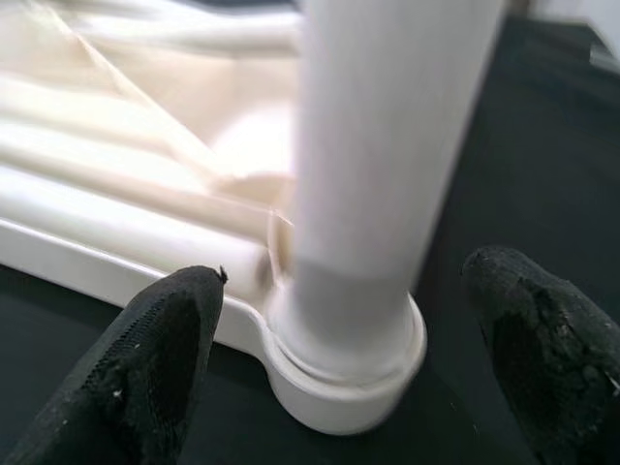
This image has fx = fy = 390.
Prompt: what depth is the point at x=410, y=137 at
[a] 23 mm
[b] 44 mm
[c] 85 mm
Response: c

Prompt: Can you tell if the point at x=310, y=302 is more than 80 mm away from the camera?
[a] No
[b] Yes
Response: b

Prompt: Say which is nearer to the lens: the point at x=99, y=371 or the point at x=115, y=240.
[a] the point at x=115, y=240
[b] the point at x=99, y=371
Response: b

Prompt: From where this photo was taken, how far away is the point at x=323, y=166?
[a] 87 mm
[b] 46 mm
Response: a

